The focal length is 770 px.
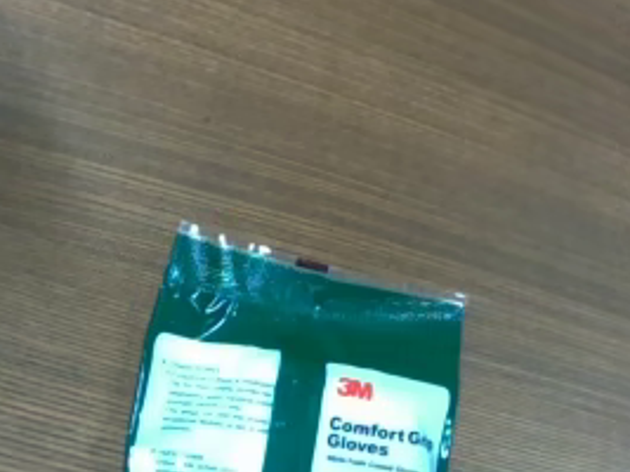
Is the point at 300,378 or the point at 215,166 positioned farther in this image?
the point at 215,166

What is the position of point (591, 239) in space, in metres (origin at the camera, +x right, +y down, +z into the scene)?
(0.145, 0.002, 0.401)

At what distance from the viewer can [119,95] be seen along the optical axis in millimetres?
337

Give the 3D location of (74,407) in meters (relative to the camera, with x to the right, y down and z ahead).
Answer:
(-0.093, 0.066, 0.295)

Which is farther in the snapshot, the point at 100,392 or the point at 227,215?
the point at 227,215

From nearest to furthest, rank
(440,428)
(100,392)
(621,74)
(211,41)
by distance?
(100,392) < (440,428) < (211,41) < (621,74)

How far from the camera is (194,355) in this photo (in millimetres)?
306

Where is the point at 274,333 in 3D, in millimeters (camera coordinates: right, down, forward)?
(-17, 41, 320)

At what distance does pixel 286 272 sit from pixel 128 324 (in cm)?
7.2

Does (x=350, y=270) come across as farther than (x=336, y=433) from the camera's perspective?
Yes

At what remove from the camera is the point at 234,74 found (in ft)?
1.177

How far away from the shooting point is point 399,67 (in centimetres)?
39.1

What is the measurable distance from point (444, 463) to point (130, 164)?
7.34 inches

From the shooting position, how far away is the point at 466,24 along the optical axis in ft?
1.353

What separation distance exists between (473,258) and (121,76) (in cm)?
18.5

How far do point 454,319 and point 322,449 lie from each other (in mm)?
94

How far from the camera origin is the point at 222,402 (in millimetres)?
301

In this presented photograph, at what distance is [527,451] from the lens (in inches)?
13.93

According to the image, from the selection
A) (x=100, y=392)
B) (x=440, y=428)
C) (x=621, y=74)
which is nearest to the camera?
(x=100, y=392)

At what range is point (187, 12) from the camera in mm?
359

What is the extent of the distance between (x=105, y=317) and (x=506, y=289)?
0.625 feet

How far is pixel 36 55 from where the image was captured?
330 millimetres

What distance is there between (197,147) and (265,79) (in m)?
0.050
